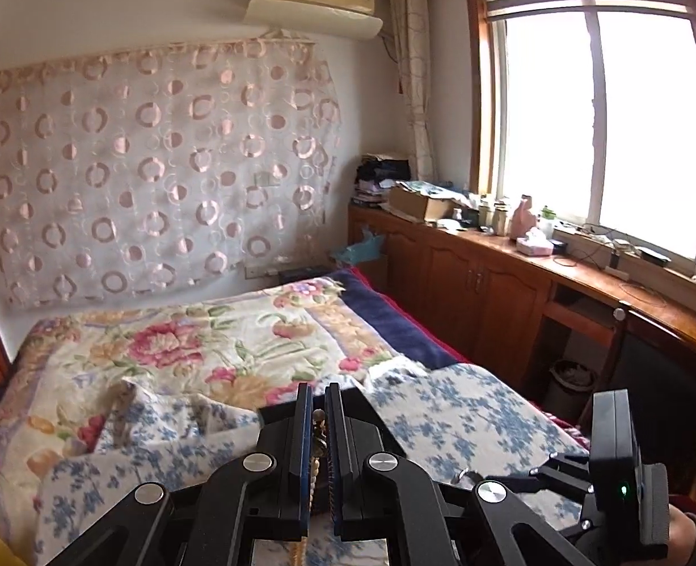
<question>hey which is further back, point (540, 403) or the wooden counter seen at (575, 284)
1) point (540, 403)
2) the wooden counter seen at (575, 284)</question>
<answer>1</answer>
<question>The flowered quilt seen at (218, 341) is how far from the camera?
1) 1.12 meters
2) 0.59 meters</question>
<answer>1</answer>
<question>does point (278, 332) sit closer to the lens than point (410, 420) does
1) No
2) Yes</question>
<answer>1</answer>
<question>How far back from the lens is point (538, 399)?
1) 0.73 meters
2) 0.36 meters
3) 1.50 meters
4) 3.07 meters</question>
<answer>3</answer>
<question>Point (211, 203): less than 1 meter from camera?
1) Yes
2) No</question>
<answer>2</answer>
